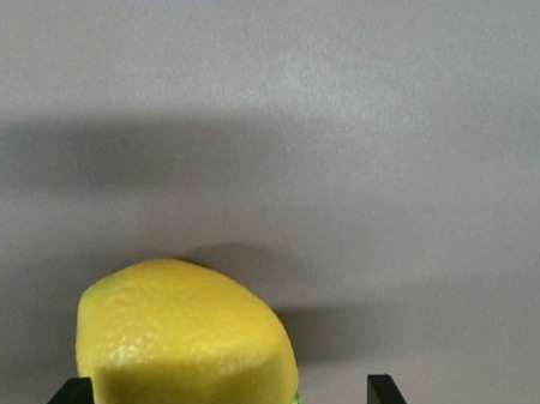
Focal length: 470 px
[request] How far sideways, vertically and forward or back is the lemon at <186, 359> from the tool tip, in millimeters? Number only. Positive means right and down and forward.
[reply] [-14, -14, -12]
